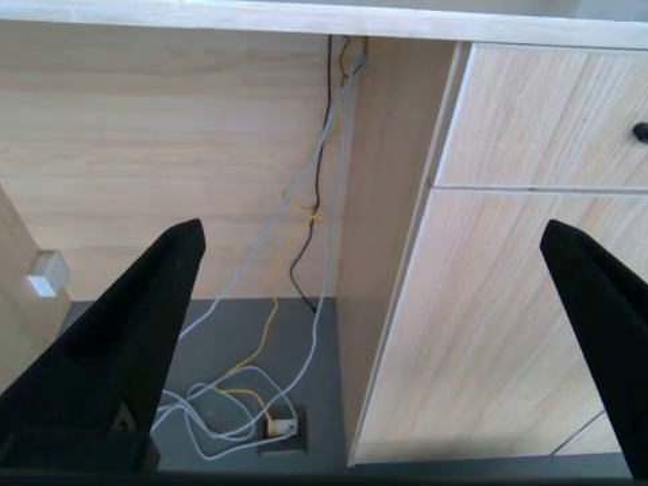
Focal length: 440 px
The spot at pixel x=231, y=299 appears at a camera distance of 1.340 m.
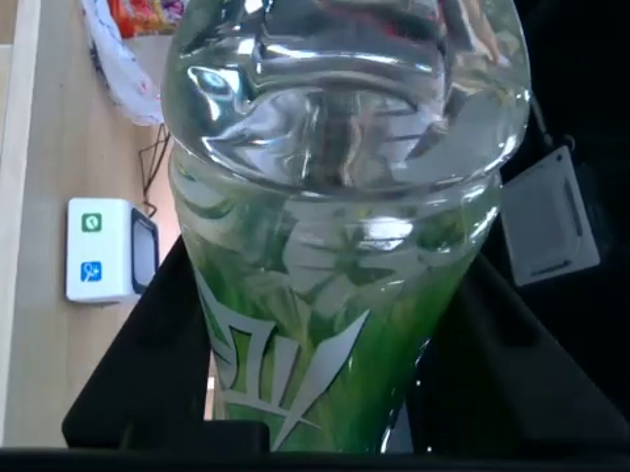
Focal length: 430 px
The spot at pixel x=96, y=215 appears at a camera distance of 0.377 m.
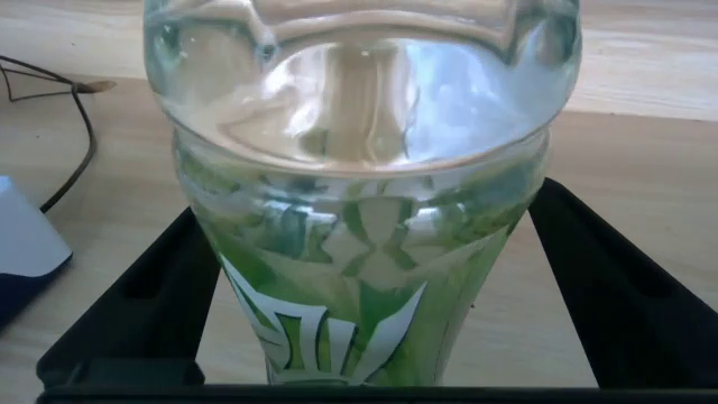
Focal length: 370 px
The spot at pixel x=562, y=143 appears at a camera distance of 0.360 m.
